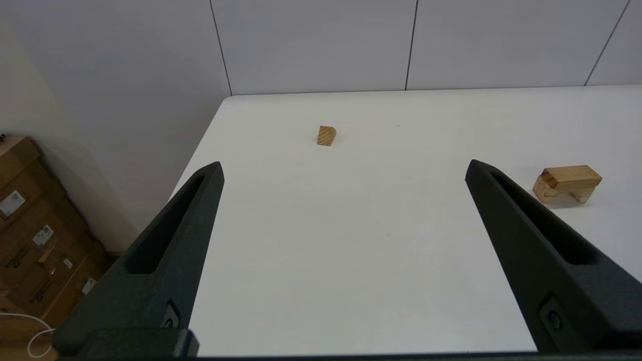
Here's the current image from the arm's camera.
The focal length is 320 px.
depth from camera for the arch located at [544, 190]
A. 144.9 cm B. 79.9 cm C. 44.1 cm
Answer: C
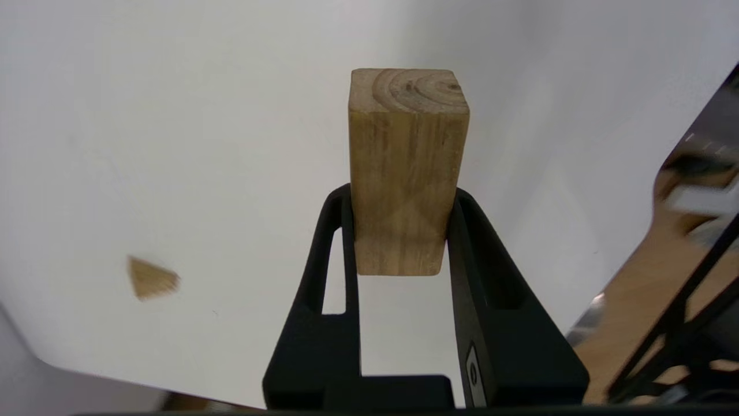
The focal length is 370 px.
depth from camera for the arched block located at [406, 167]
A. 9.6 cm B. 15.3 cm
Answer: A
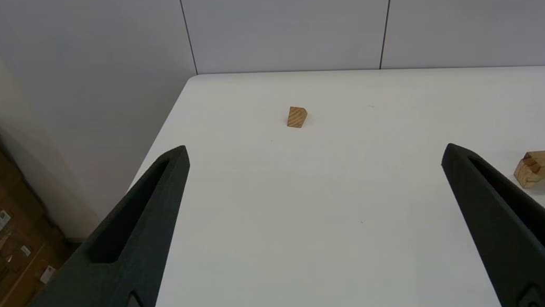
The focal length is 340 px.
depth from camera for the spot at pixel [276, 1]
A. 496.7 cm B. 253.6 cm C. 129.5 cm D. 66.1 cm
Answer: D
